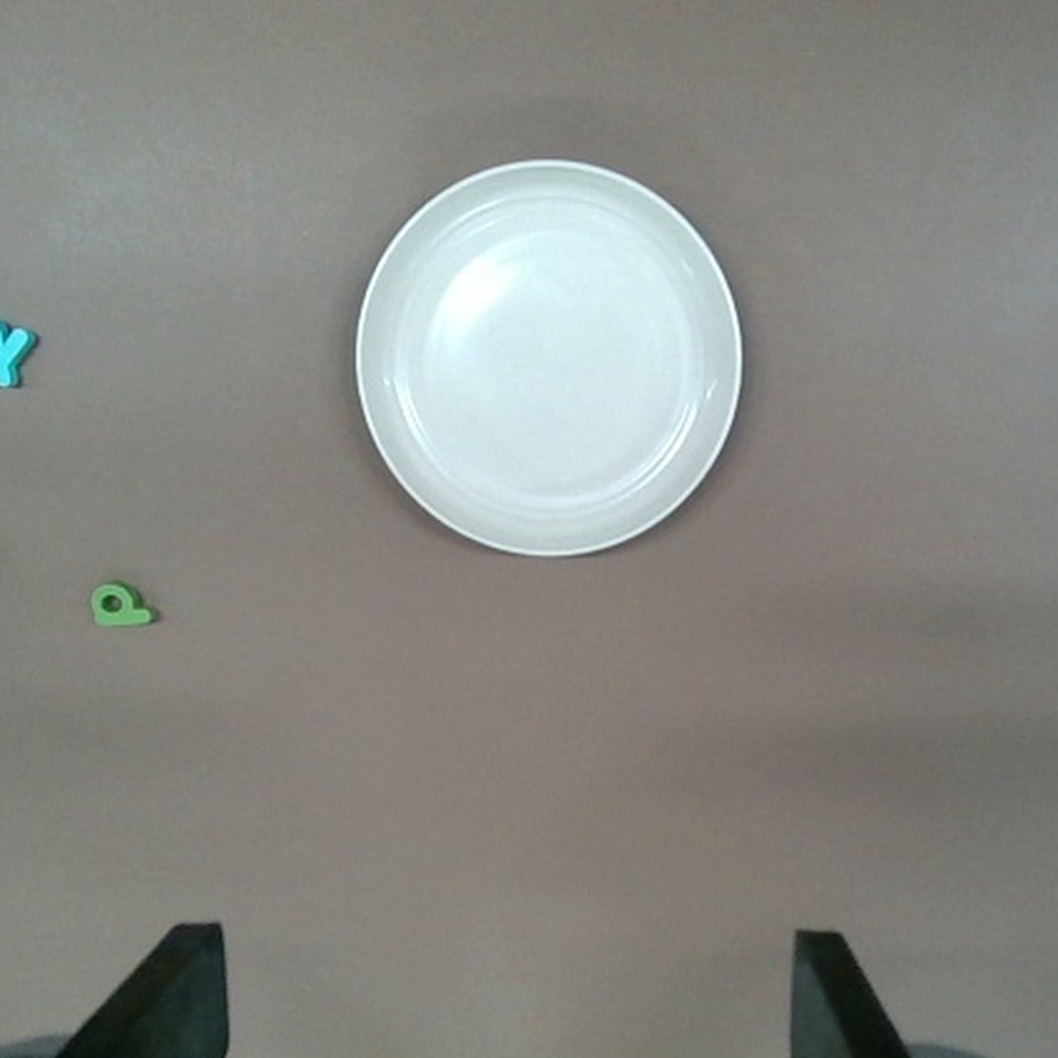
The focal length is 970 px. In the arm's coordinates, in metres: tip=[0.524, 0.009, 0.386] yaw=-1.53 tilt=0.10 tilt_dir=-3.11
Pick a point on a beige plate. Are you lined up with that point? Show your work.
Beige plate: pixel (548, 357)
Where the gripper would land: (556, 558)
Gap right in the image ≈ -0.003 m
Gap up in the image ≈ 0.109 m
Image right, in the arm's axes = (cos(yaw), sin(yaw)) = (cos(-1.53), sin(-1.53)) = (0.041, -0.999)
Image up, in the arm's axes = (-sin(yaw), cos(yaw)) = (0.999, 0.041)
Move = gap right * image right + gap up * image up = -0.003 * (0.041, -0.999) + 0.109 * (0.999, 0.041) = (0.109, 0.007) m
New position = tip + move = (0.524, 0.009) + (0.109, 0.007) = (0.633, 0.016) m
Length of the move = sqrt(0.109^2 + 0.007^2) = 0.109 m
Lined up (within 0.02 m)? 0.109 >= 0.02, so no
